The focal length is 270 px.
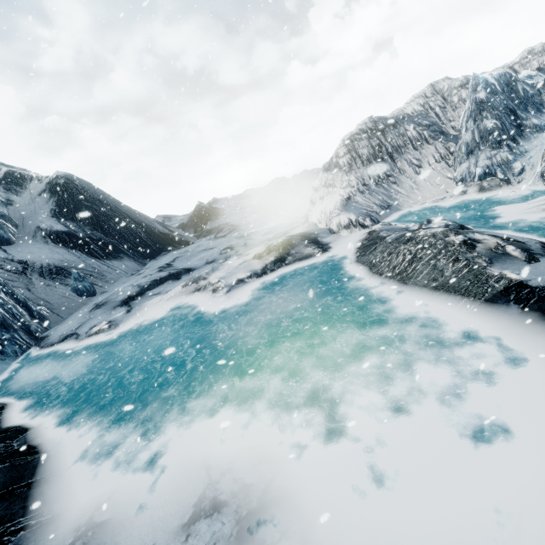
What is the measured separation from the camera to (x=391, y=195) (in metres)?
15.4

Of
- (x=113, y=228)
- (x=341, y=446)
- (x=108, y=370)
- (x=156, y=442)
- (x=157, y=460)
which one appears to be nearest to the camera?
(x=341, y=446)

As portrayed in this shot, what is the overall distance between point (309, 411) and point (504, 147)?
52.4ft

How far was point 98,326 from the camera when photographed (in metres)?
12.9

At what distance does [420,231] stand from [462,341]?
4039 millimetres

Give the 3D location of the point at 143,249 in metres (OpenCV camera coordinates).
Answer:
(-12.20, -2.13, 25.77)

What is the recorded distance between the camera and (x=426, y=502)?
3252mm

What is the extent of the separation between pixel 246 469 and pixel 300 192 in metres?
38.7

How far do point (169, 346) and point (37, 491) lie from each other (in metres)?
4.75

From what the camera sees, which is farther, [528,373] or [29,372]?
[29,372]

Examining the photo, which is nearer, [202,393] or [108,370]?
[202,393]

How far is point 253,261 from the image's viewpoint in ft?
44.9

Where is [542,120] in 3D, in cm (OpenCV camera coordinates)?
(1330, -750, 1345)

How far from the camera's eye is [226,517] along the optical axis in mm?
3600

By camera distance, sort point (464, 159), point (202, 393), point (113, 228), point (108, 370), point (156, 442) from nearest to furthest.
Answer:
1. point (156, 442)
2. point (202, 393)
3. point (108, 370)
4. point (464, 159)
5. point (113, 228)

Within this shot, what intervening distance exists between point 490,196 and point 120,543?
15.9 m

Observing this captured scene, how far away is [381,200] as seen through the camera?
15.0m

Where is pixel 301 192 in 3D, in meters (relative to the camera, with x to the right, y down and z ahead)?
(4.27, -11.69, 39.59)

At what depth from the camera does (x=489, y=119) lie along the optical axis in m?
14.2

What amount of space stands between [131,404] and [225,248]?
13.6 m

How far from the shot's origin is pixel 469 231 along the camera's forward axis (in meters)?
8.03

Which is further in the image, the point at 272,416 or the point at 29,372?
the point at 29,372

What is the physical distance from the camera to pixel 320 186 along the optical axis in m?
18.0
